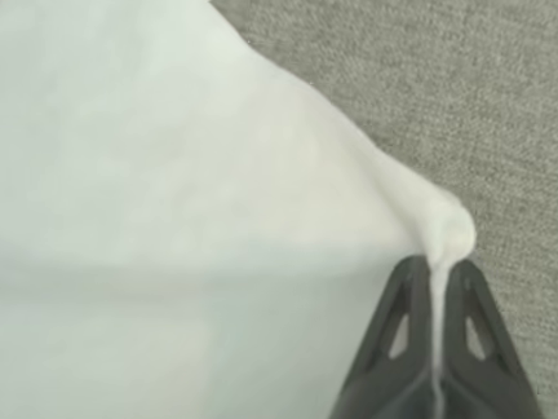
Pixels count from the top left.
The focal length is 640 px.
How far does the camera sit from the spot at pixel (487, 9)? (Unit: cm) Reply in plain English. Around 11.7 centimeters.
i need the depth for the spot at pixel (350, 308)
(Unit: cm) Reply in plain English. Its depth is about 11.0 centimeters.
the depth at the spot at pixel (79, 335)? (Unit: cm) Reply in plain English. Approximately 11.8 centimeters.
How far away from the viewer does the spot at pixel (215, 49) sit? (Unit: cm) Reply in plain English. 12.0 centimeters from the camera.
Determine the distance from the spot at pixel (350, 308) to the spot at pixel (318, 274). (Unit: cm) Reply in plain English. It comes to 0.8 centimeters.
Tell me how far it is between the spot at pixel (266, 321) and the spot at pixel (487, 9). (Unit: cm) Reply in plain English. It's about 7.2 centimeters.
Tell me the distance between the spot at pixel (215, 49) and the spot at pixel (516, 34). (Unit: cm) Reply in plain English. Roughly 5.7 centimeters in a straight line.
Give me the depth of the spot at pixel (318, 274). (Unit: cm) Reply in plain English. About 11.0 centimeters from the camera.
